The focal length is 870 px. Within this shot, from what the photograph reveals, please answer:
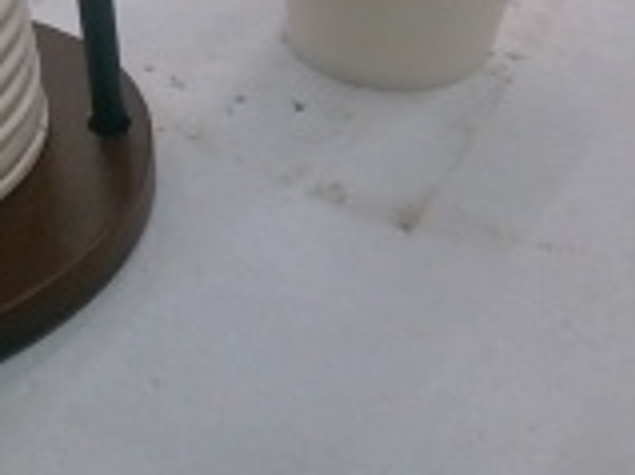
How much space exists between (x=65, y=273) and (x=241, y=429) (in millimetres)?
41

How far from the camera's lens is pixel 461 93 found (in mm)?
214

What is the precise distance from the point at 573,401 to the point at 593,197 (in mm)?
56

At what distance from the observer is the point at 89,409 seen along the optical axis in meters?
0.138

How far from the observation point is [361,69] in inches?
8.29

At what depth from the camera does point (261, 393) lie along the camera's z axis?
14.4 cm

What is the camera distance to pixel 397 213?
180 millimetres

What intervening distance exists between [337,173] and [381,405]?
61mm

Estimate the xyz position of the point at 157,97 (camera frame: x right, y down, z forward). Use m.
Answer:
(-0.038, -0.032, 0.204)

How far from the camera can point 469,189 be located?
0.188m

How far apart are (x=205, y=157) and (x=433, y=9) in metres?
0.061

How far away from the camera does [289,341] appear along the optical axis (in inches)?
6.01

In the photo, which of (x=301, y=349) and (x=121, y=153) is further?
(x=121, y=153)

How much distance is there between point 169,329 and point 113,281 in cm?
1.6

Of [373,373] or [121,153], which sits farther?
[121,153]

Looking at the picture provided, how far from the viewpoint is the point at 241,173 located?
0.610 feet

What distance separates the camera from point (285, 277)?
0.539 feet

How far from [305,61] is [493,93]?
47 mm

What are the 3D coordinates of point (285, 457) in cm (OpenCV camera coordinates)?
(-0.5, 3.5, 13.5)

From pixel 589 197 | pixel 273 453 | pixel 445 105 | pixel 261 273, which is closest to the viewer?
pixel 273 453

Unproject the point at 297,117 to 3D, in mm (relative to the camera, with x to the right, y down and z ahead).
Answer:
(-5, -27, 202)

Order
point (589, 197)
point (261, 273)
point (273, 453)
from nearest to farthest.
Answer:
point (273, 453) < point (261, 273) < point (589, 197)

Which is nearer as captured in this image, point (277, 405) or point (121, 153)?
point (277, 405)
